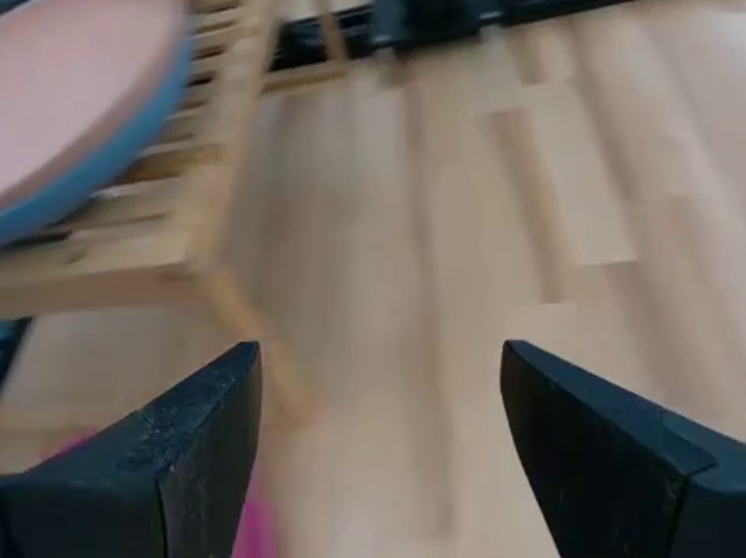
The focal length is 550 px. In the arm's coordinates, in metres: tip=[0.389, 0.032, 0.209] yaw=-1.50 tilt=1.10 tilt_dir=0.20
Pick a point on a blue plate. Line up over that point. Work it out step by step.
Blue plate: pixel (56, 202)
Spot straight below the gripper: below the image
Offset right in the image ≈ -0.131 m
Offset up in the image ≈ 0.106 m
Image right, in the arm's axes = (cos(yaw), sin(yaw)) = (cos(-1.50), sin(-1.50)) = (0.071, -0.997)
Image up, in the arm's axes = (-sin(yaw), cos(yaw)) = (0.997, 0.071)
Move = offset right × image right + offset up × image up = -0.131 × (0.071, -0.997) + 0.106 × (0.997, 0.071) = (0.096, 0.138) m
New position = tip + move = (0.389, 0.032) + (0.096, 0.138) = (0.485, 0.170) m
Distance to move = √(0.096² + 0.138²) = 0.168 m
Lined up to begin with (within 0.02 m)? 0.168 ≥ 0.02, so no
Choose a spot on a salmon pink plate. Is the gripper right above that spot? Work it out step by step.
Salmon pink plate: pixel (19, 122)
Spot straight below the gripper: below the image
Offset right in the image ≈ -0.167 m
Offset up in the image ≈ 0.161 m
Image right, in the arm's axes = (cos(yaw), sin(yaw)) = (cos(-1.50), sin(-1.50)) = (0.071, -0.997)
Image up, in the arm's axes = (-sin(yaw), cos(yaw)) = (0.997, 0.071)
Move = offset right × image right + offset up × image up = -0.167 × (0.071, -0.997) + 0.161 × (0.997, 0.071) = (0.149, 0.178) m
New position = tip + move = (0.389, 0.032) + (0.149, 0.178) = (0.538, 0.210) m
Distance to move = √(0.149² + 0.178²) = 0.232 m
Lined up (within 0.02 m)? 0.232 ≥ 0.02, so no
